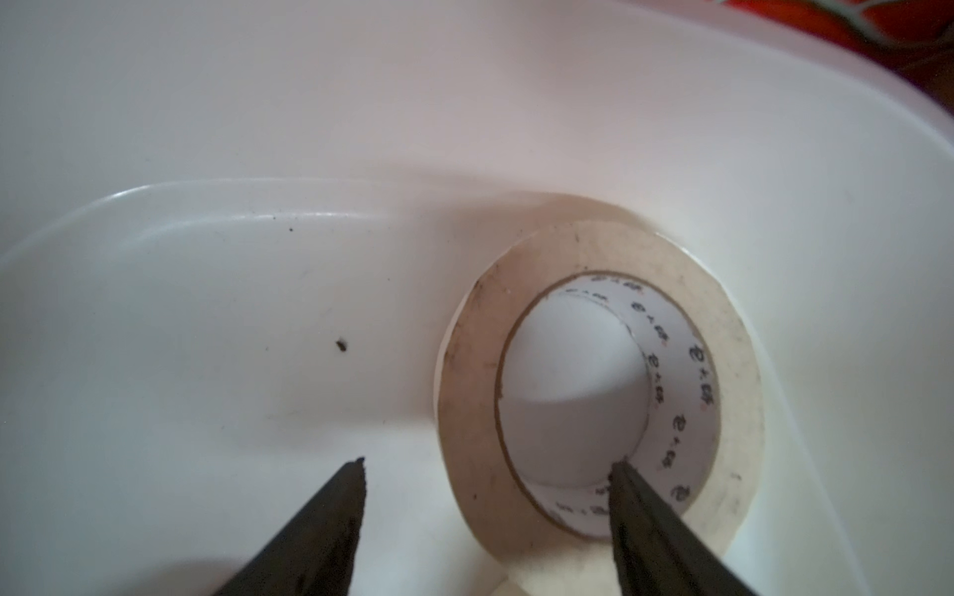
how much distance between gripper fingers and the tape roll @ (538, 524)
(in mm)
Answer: around 23 mm
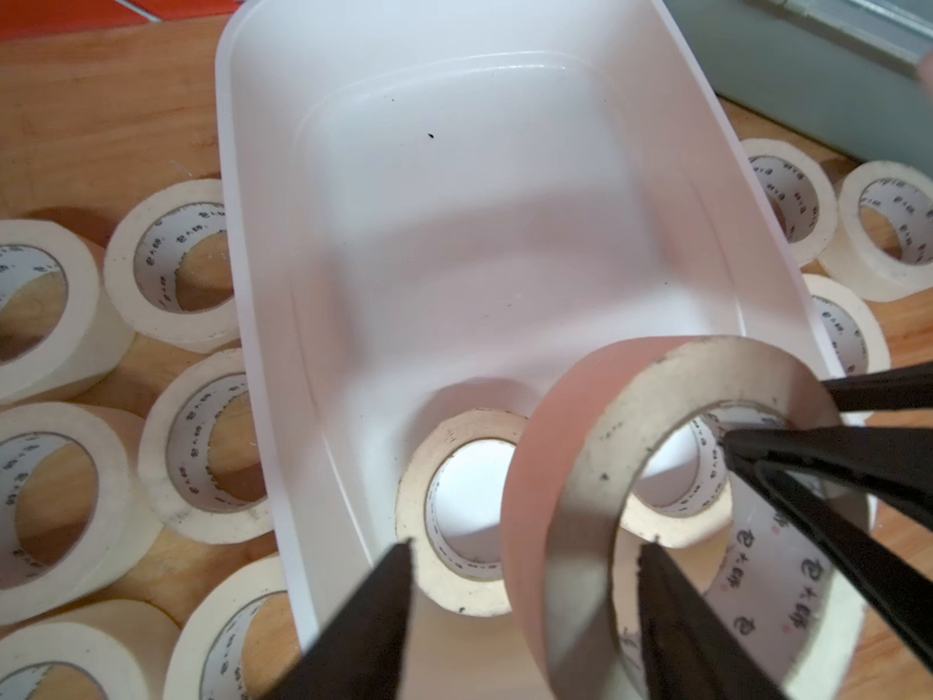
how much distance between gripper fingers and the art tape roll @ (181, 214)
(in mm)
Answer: around 341 mm
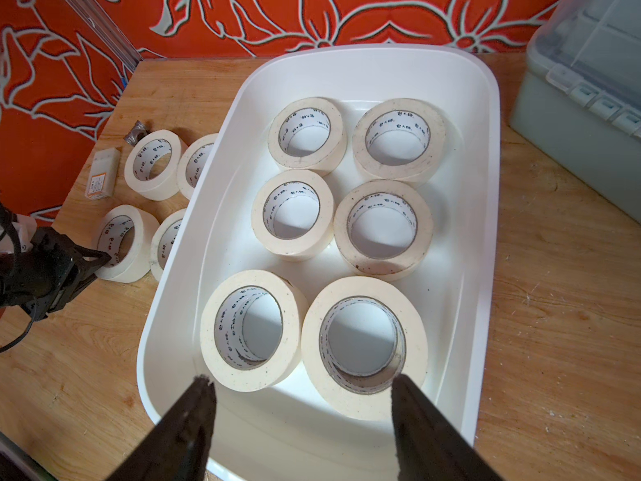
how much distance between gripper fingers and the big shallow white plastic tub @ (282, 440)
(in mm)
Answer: around 264 mm
